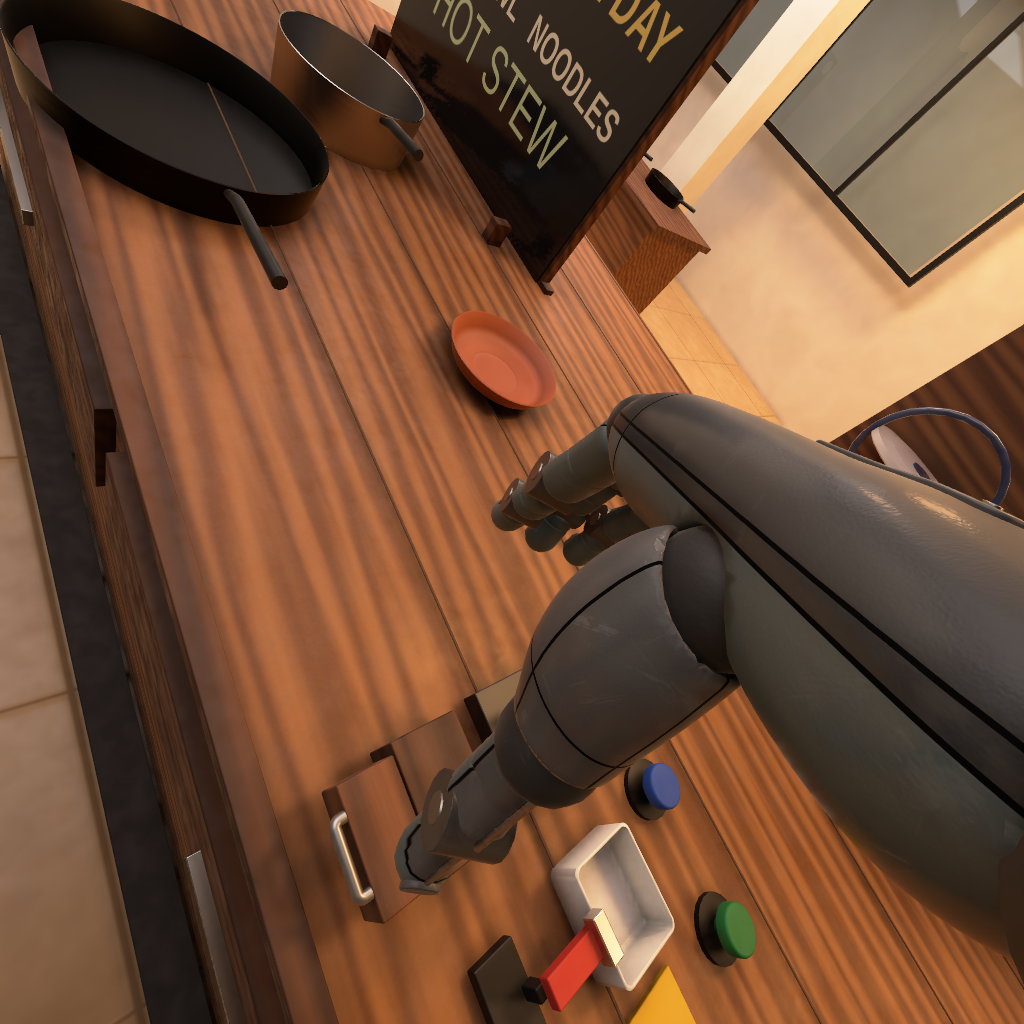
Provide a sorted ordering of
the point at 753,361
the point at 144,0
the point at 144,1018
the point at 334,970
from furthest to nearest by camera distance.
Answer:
the point at 753,361
the point at 144,0
the point at 144,1018
the point at 334,970

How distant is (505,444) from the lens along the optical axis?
927 millimetres

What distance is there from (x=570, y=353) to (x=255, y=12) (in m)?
1.13

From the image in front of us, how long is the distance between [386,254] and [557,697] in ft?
3.64

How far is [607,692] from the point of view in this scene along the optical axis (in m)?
0.09

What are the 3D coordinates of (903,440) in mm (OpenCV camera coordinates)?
(953, -174, 1234)

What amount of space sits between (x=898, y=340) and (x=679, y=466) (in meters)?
5.11

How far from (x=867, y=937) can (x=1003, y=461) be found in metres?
0.92

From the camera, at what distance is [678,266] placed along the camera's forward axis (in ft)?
11.07

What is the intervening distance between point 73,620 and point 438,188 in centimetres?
132.0

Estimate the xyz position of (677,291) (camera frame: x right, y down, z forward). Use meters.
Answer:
(1.633, -2.176, 5.003)

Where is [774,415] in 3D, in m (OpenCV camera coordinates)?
(2.444, -0.899, 4.722)

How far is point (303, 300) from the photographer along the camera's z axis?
2.677ft

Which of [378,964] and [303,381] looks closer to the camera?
[378,964]

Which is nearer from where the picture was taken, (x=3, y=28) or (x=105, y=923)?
(x=3, y=28)

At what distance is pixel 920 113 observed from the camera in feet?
11.69

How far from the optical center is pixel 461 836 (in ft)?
0.42

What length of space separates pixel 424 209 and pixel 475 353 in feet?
1.54

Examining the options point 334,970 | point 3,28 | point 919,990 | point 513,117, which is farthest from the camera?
point 513,117

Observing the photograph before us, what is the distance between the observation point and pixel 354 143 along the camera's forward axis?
1.09 m

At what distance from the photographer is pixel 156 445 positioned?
1.794 feet

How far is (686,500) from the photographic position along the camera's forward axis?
3.73 inches

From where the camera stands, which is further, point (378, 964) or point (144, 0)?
point (144, 0)
